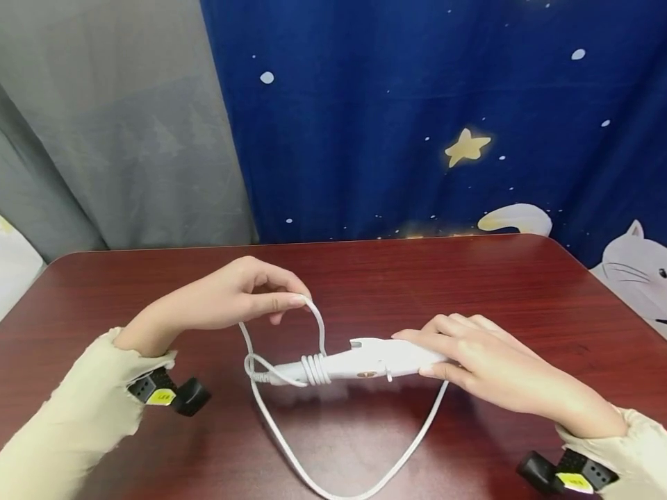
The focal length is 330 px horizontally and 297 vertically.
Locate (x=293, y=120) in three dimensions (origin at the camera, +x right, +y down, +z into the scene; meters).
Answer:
(-0.060, -0.216, 0.489)

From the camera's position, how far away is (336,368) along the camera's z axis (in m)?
0.35

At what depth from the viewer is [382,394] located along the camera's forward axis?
0.42m

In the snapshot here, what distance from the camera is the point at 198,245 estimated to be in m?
0.65

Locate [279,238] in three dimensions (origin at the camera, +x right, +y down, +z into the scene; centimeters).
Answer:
(-10.9, -2.4, 64.6)

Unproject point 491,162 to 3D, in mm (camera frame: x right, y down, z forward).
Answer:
(271, -168, 590)

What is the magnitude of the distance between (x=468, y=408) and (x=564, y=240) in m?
0.48

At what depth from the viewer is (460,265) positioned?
2.091 feet

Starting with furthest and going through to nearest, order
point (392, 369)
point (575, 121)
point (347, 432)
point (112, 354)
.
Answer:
point (575, 121)
point (347, 432)
point (392, 369)
point (112, 354)

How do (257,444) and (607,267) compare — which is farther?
(607,267)

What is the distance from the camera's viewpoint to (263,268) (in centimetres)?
27.6

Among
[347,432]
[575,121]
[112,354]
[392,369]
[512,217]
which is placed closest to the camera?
[112,354]

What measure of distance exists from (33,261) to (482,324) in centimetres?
76.4

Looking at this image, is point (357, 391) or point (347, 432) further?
point (357, 391)

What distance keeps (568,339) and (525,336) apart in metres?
0.06

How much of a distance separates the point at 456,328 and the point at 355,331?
0.17 meters

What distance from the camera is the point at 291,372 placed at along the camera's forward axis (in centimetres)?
34.6

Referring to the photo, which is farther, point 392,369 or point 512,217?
point 512,217

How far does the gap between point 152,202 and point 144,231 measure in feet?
0.26

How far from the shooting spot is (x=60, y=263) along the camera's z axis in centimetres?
58.3

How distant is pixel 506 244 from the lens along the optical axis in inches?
27.42

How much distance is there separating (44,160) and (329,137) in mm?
499

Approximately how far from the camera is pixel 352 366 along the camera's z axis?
1.136ft
